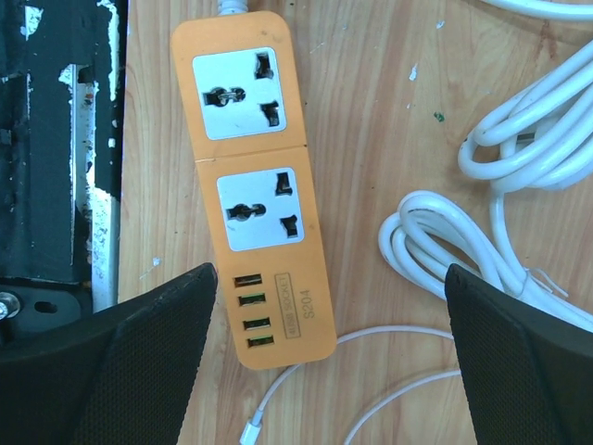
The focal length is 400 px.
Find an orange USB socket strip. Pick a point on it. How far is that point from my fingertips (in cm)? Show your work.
Where the fingertips would meet: at (329, 272), depth ≈ 14.9 cm
Orange USB socket strip: at (233, 51), depth ≈ 16.1 cm
Ahead = object depth - fingertip depth = 16.1 - 14.9 = 1.2 cm
Right of the fingertips ≈ -4.0 cm
Down from the fingertips ≈ -8.8 cm
Total distance = √(ahead² + right² + down²) = √(1.2² + (-4.0)² + (-8.8)²) = 9.7 cm
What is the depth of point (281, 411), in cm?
23.6
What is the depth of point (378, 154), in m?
0.21
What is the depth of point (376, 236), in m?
0.22
